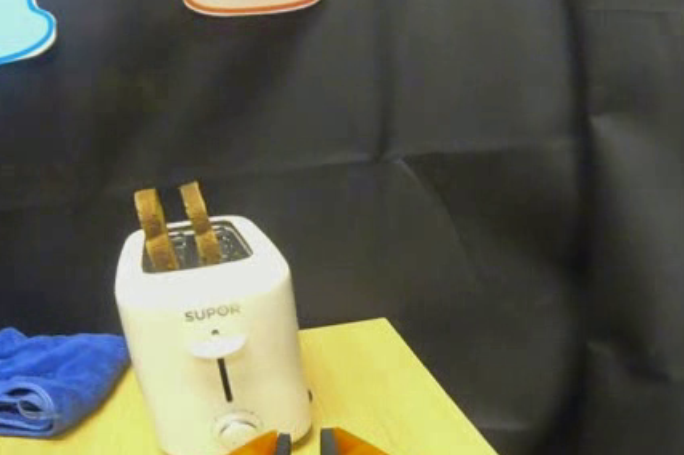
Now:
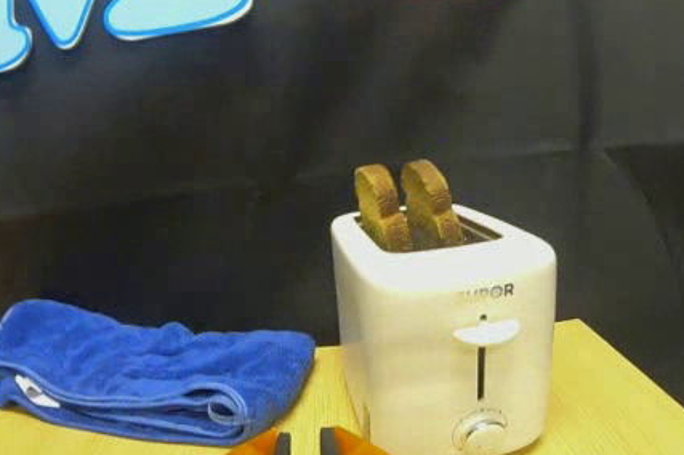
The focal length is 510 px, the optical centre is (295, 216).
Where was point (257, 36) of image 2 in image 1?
[66, 63]
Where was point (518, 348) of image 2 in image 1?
[254, 358]
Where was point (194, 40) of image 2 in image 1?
[9, 71]
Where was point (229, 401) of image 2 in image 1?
[38, 398]
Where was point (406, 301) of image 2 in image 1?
[148, 319]
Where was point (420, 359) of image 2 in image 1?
[169, 367]
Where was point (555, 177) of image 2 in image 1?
[350, 186]
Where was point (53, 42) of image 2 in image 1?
out of view
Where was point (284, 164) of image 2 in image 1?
[88, 183]
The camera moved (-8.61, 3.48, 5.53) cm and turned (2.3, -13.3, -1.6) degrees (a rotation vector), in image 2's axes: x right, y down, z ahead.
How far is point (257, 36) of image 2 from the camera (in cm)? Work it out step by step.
In image 1: (66, 63)
Lens distortion: too large to triangulate
Depth by eye ~ 47.1 cm
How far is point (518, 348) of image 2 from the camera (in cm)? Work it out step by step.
In image 1: (254, 358)
Lens distortion: too large to triangulate
Depth by eye ~ 28.1 cm
